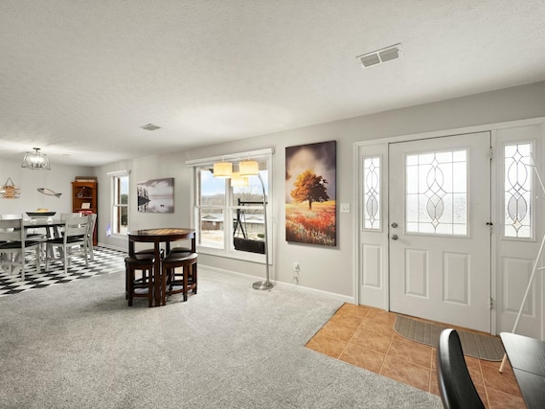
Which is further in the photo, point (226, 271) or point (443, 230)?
point (226, 271)

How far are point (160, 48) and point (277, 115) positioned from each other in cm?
166

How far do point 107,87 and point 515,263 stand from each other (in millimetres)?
4102

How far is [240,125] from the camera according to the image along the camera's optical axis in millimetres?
3640

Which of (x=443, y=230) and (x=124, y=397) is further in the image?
(x=443, y=230)

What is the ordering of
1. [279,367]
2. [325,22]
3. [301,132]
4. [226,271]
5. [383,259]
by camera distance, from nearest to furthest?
[325,22], [279,367], [383,259], [301,132], [226,271]

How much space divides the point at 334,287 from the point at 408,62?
2584mm

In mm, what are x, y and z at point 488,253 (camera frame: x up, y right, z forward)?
(-468, 2067, 2652)

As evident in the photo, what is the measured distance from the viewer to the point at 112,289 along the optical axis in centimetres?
363

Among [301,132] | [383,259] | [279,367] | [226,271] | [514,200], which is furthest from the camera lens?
[226,271]

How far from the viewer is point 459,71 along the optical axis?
2236mm

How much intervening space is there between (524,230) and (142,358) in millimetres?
3492

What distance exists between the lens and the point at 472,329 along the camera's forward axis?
2.70 metres

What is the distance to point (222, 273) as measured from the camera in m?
4.55

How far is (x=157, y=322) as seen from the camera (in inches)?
105

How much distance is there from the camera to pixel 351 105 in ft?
9.73

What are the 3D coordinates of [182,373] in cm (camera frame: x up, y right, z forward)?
(-122, -66, 190)

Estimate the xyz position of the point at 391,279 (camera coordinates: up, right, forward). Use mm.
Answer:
(-861, 1360, 3130)

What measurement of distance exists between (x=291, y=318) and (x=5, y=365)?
242cm

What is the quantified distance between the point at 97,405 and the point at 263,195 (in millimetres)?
2940

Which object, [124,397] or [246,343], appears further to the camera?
[246,343]

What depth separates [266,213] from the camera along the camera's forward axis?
4024 mm

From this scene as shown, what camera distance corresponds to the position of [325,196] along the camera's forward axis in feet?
11.5
